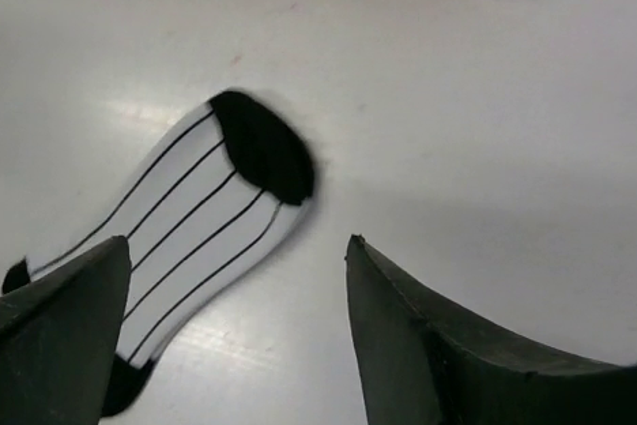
Query: would 2 inches of forward travel leave the gripper short of the sock at (x=223, y=188)
Result: yes
Query: how much left or right till im lined up with the sock at (x=223, y=188)
Result: 0.5 inches to the left
